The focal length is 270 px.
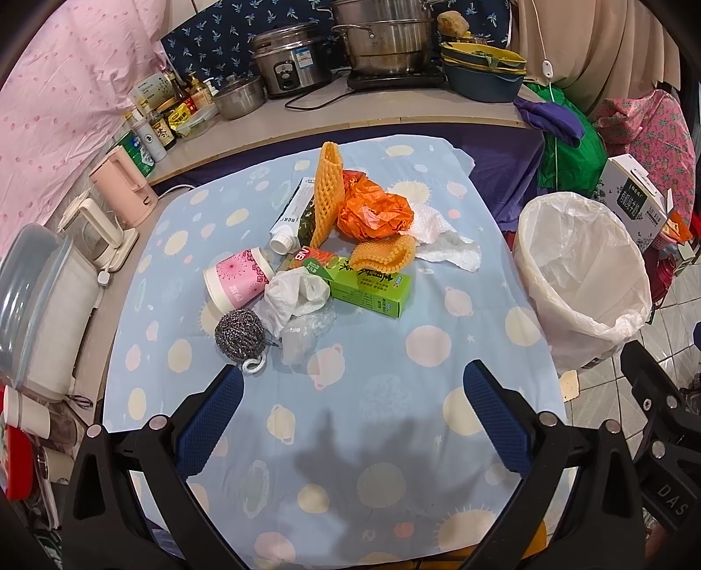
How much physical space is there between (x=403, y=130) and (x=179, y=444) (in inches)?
24.99

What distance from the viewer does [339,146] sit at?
1.695 ft

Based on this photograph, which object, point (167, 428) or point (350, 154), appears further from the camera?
point (350, 154)

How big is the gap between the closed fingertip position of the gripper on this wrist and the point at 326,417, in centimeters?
15.8

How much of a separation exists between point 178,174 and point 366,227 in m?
0.69

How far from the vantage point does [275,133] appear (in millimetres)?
570

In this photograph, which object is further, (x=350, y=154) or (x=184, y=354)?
(x=350, y=154)

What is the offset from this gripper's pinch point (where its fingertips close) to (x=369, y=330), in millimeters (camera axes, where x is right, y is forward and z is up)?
(21, 164, -16)

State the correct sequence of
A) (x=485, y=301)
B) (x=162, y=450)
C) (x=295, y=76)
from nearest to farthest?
1. (x=162, y=450)
2. (x=485, y=301)
3. (x=295, y=76)

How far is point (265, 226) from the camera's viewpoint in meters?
0.42

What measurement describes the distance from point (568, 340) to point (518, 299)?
0.283 ft

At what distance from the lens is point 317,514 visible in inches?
7.62

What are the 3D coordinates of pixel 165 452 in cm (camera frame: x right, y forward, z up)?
(-5.3, 5.1, -4.8)

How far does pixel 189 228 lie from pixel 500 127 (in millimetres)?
796

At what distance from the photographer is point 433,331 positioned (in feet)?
0.92

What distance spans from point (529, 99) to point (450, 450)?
88.9 cm

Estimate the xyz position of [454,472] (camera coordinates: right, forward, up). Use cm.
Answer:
(9.9, 19.9, -18.0)

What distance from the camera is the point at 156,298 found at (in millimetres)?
381

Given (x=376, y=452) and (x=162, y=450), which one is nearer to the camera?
(x=162, y=450)

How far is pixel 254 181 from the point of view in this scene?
50.1cm

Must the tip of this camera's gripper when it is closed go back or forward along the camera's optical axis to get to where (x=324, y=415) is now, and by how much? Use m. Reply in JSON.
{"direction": "forward", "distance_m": 0.121}

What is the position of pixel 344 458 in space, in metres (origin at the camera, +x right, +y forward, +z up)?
(-0.006, 0.224, -0.170)

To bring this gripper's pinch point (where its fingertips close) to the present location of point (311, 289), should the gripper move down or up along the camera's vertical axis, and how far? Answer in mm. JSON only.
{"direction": "up", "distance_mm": 30}

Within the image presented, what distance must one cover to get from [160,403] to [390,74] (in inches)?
35.48

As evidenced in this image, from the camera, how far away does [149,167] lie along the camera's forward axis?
0.69 metres

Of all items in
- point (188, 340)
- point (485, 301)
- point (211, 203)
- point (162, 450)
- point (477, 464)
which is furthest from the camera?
point (211, 203)

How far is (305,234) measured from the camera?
35.1 centimetres
